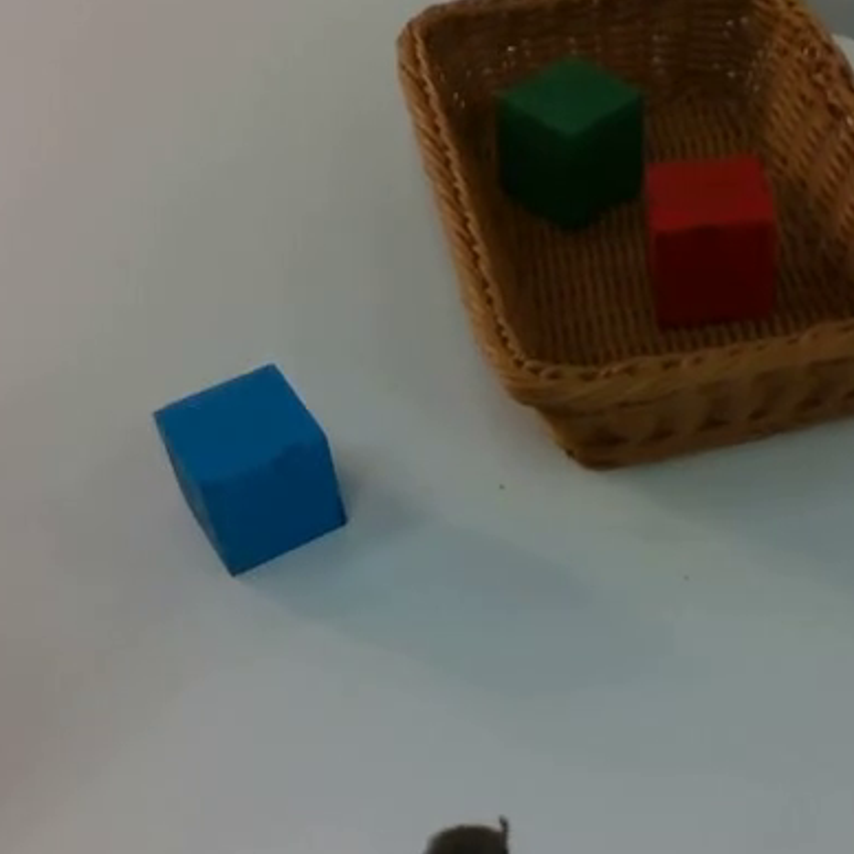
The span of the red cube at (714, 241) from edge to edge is 5.1 centimeters.
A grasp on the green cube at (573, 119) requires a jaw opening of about 6.7 centimeters.
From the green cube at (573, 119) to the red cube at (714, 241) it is 10.0 centimeters.
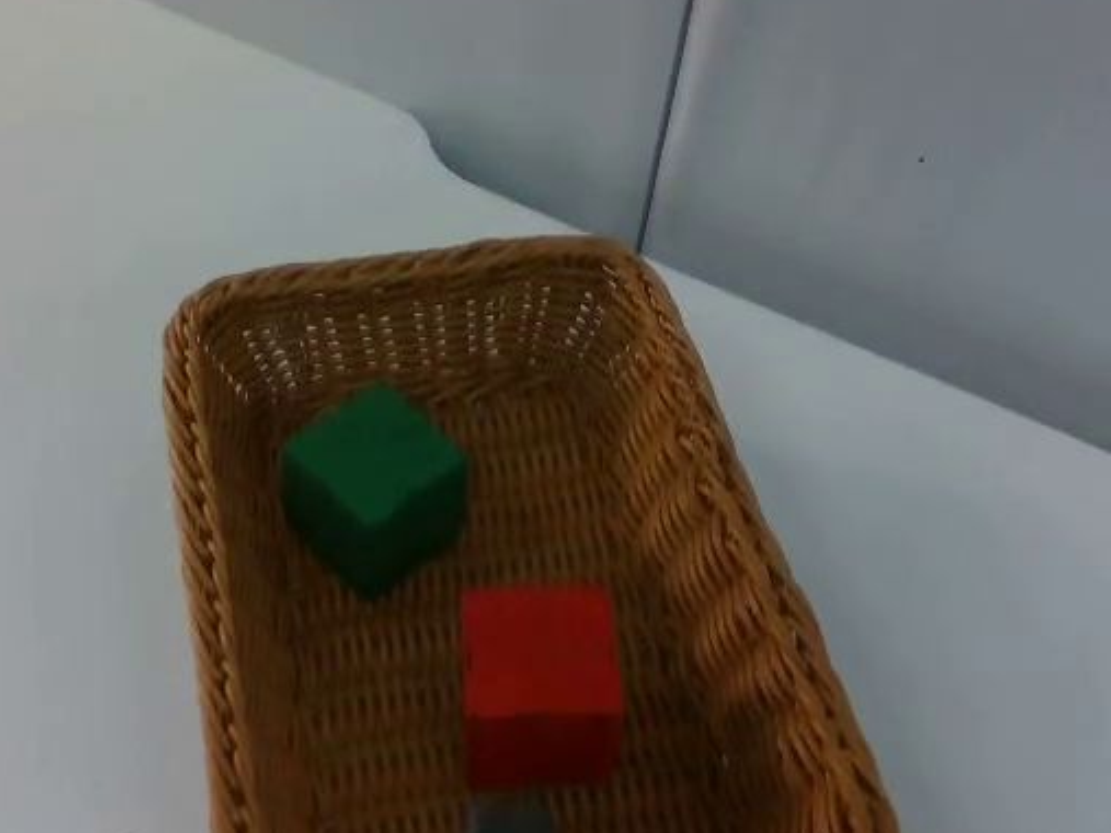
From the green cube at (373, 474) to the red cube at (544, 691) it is 10.2 centimeters.
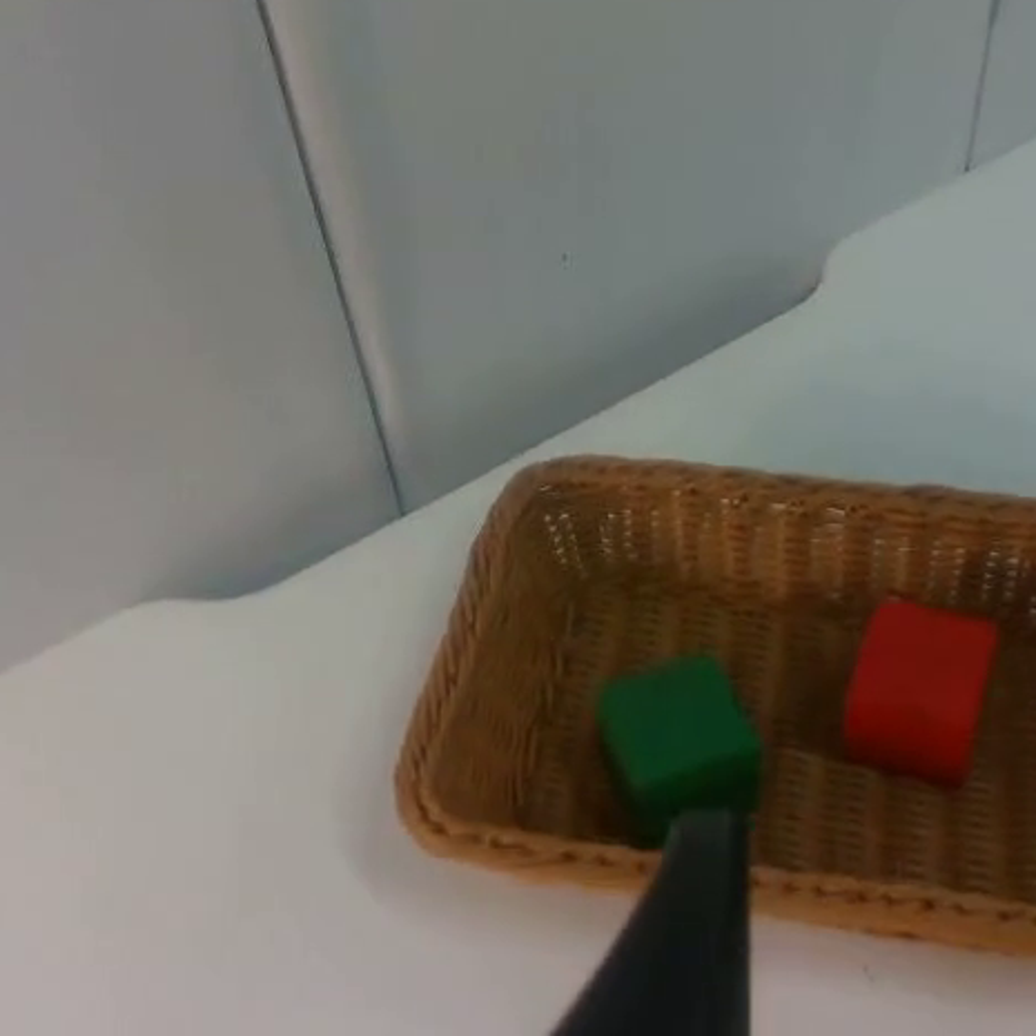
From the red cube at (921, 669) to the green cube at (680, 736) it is 9.5 centimeters.
